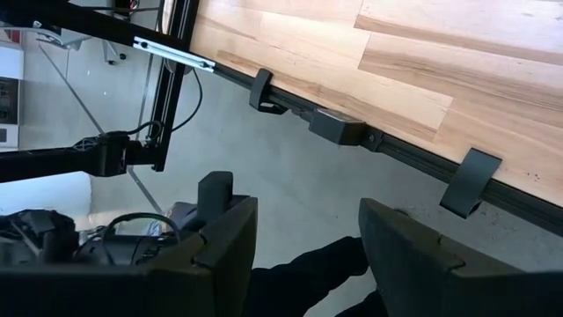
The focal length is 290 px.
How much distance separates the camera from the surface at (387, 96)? 0.313 metres.
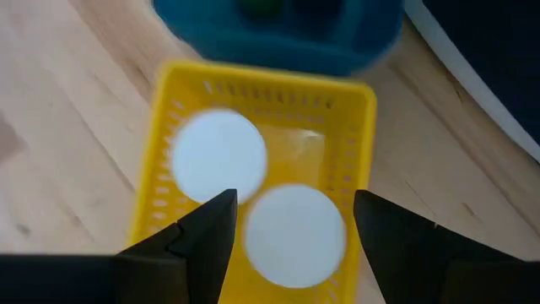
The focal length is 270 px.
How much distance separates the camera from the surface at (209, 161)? 0.125 metres.
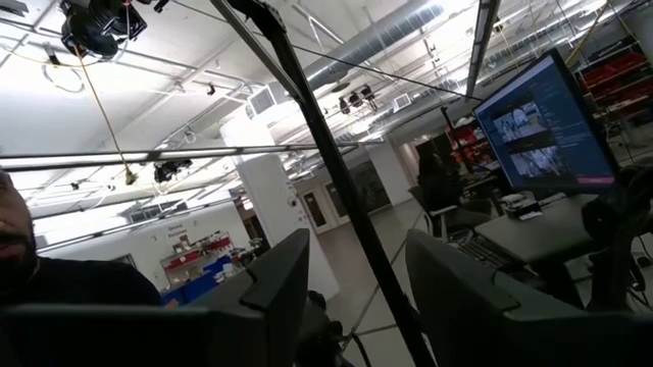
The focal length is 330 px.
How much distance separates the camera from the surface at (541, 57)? 0.910 metres.
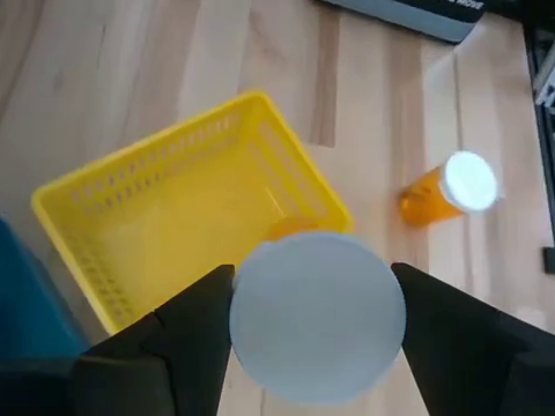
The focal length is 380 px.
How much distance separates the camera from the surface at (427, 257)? 0.315 metres.
